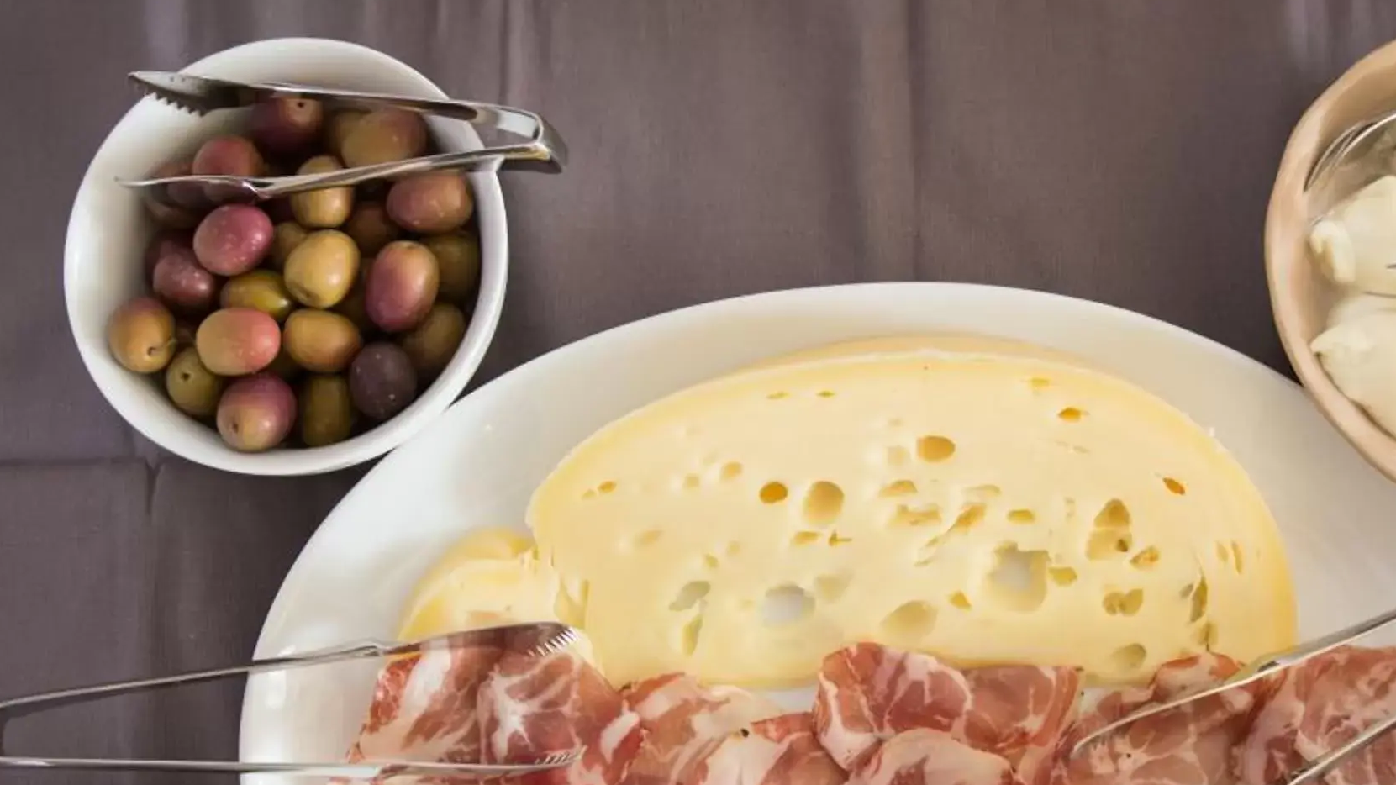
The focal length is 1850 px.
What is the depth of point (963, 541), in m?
0.550
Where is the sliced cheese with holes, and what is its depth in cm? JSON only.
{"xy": [898, 522], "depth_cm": 55.3}
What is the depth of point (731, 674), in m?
0.560
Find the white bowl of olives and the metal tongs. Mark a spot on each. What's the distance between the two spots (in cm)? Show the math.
White bowl of olives: at (286, 272), depth ≈ 54.6 cm
Metal tongs: at (457, 637), depth ≈ 53.7 cm
Offset in the image plane ≈ 11.9 cm
Depth offset = 54.6 − 53.7 = 0.9 cm
Total distance = √(offset in the image plane² + depth offset²) = √(11.9² + 0.9²) = 11.9 cm
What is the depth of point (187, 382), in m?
0.545
